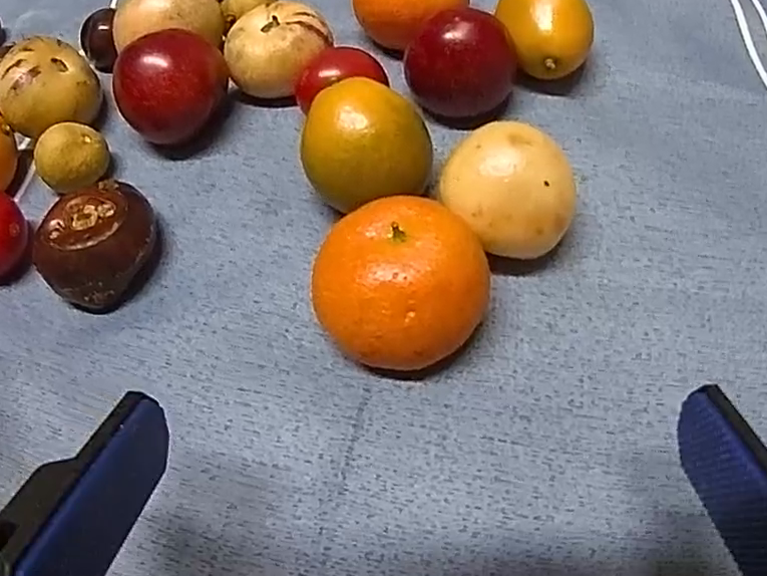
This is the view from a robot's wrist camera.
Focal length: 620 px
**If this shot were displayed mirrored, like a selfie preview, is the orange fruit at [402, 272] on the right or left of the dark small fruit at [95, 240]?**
left

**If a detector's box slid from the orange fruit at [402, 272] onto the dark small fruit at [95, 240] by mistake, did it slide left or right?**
left

